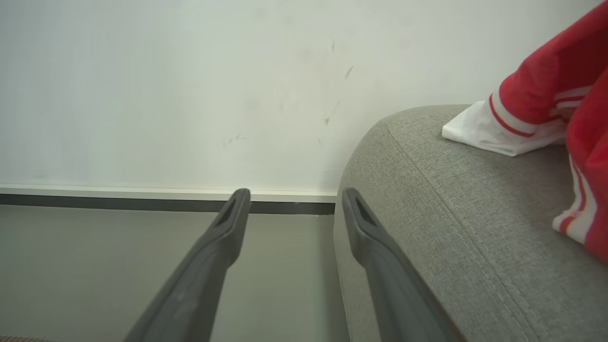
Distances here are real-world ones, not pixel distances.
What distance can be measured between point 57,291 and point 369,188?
59.3 cm

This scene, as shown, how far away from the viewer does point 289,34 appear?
14.25 inches

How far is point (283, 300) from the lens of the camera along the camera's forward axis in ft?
1.375

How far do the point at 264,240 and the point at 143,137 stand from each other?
0.331 m

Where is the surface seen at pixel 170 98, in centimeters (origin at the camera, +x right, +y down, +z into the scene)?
(-24.6, -16.6, 41.7)

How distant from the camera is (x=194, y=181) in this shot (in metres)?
0.524

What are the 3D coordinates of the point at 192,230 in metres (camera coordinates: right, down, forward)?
(-0.262, 0.099, 0.533)

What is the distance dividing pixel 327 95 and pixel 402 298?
40.6cm

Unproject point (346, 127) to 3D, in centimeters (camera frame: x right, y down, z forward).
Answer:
(8.2, -12.0, 45.1)

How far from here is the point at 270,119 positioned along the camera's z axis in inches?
17.43

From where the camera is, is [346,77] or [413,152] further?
[346,77]

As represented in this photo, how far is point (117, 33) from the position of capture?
0.357m

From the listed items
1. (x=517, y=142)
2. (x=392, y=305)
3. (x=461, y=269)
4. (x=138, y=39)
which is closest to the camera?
(x=392, y=305)

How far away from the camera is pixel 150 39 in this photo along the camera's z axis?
0.363 m

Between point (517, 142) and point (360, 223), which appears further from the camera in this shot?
point (517, 142)

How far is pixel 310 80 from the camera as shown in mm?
401

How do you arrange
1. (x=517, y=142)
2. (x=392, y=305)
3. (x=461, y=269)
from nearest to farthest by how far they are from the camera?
(x=392, y=305), (x=461, y=269), (x=517, y=142)

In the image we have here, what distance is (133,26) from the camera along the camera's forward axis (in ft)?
1.154

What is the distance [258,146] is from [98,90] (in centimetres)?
30.7

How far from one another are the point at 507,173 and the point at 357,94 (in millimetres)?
305

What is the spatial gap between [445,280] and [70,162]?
2.357ft

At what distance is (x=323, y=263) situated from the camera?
1.575ft

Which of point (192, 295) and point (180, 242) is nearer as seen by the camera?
point (192, 295)
